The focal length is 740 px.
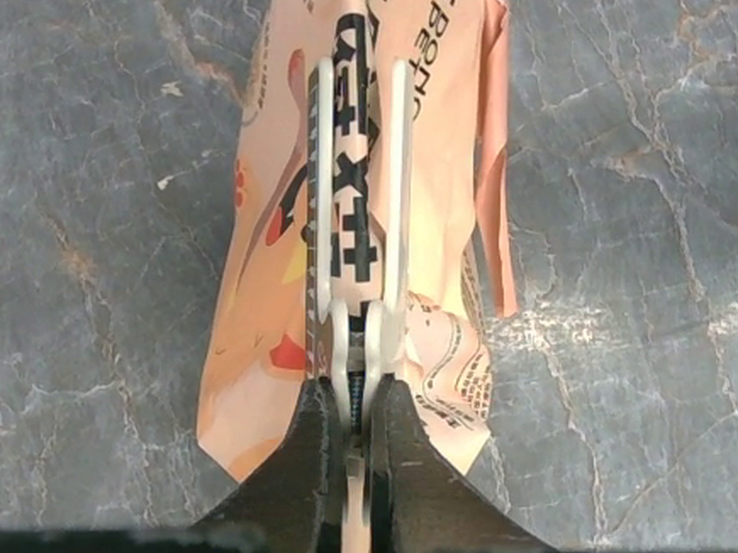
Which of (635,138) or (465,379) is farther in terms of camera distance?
(635,138)

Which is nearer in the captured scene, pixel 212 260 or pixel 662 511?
pixel 662 511

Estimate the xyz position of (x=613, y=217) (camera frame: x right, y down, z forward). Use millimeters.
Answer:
(110, -26, 331)

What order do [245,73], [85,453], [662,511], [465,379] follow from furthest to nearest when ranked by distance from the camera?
1. [245,73]
2. [85,453]
3. [662,511]
4. [465,379]

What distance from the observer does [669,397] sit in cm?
31.4

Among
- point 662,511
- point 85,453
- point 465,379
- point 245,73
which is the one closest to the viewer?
point 465,379

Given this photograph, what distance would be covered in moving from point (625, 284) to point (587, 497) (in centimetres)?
9.5

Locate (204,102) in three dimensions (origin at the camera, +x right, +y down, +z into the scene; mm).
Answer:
(-80, -84, 360)

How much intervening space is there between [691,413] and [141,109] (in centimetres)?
29.1

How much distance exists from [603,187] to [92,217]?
0.24 metres

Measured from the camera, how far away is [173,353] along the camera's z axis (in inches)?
13.31

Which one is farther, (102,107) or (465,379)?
(102,107)

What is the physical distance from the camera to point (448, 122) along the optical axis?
22.5 cm

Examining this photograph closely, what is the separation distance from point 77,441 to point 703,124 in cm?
32.2

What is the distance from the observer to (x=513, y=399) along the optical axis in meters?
0.32

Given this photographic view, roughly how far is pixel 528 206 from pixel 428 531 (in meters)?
0.28

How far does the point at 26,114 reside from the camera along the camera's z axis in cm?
36.8

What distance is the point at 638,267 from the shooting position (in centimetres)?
32.6

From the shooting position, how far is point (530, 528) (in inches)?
12.19

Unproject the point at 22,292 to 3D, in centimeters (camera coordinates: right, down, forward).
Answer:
(-16.6, 0.8, 35.0)

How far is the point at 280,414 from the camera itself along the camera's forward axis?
20.0cm

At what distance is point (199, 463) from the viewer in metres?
0.33

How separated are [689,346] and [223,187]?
0.735ft
